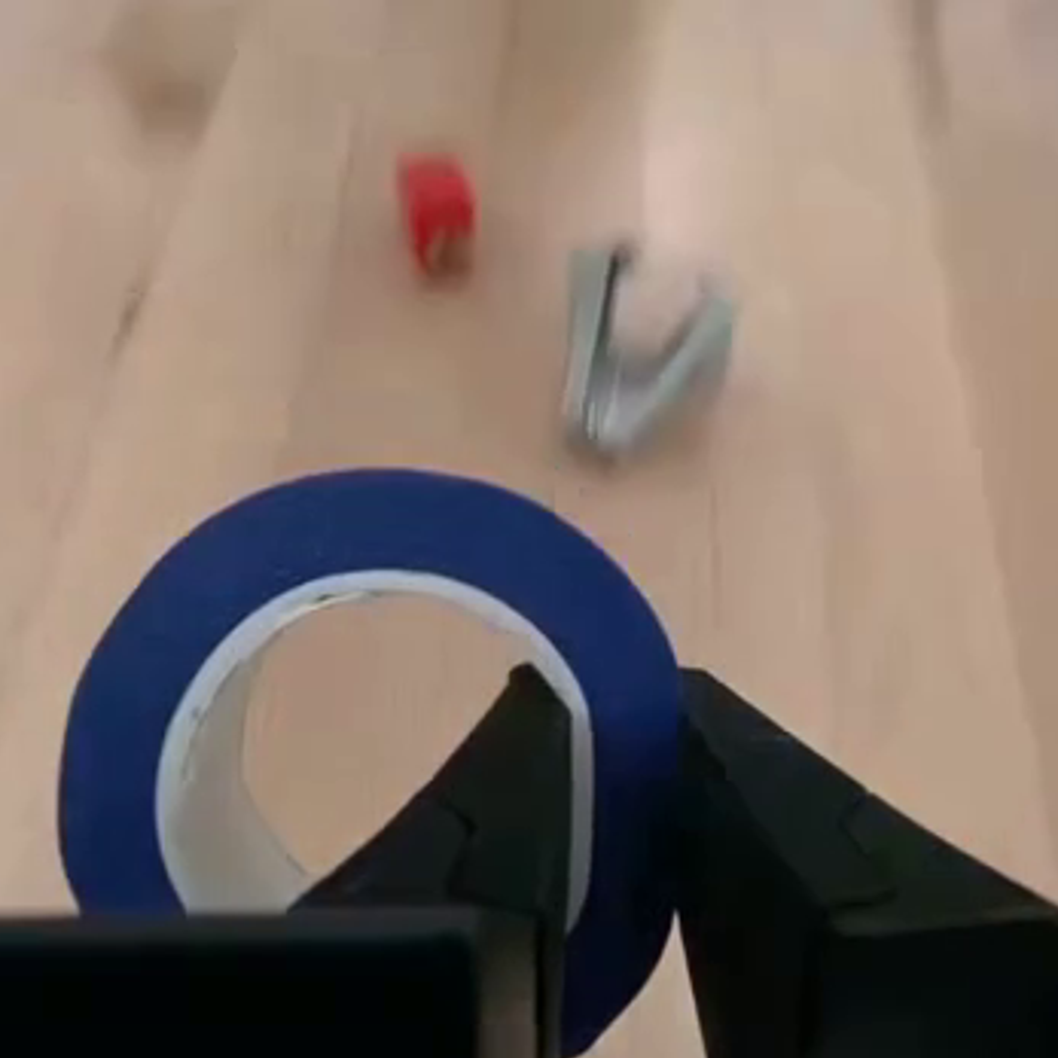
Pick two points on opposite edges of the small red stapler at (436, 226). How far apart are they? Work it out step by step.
True size ≈ 3.4 cm
Opposite edges: (436, 157), (436, 275)
Apparent size = 275 − 157 = 118 px
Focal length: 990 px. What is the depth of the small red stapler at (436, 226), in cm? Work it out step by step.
Depth = focal length × true size / apparent size = 990 × 3.4 / 118 = 28.5 cm
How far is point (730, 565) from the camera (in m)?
0.247
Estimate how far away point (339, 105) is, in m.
0.325
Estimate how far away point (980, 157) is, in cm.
32.9
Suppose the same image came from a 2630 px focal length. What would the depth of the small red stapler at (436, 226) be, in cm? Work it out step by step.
Depth = focal length × true size / apparent size = 2630 × 3.4 / 118 = 75.8 cm
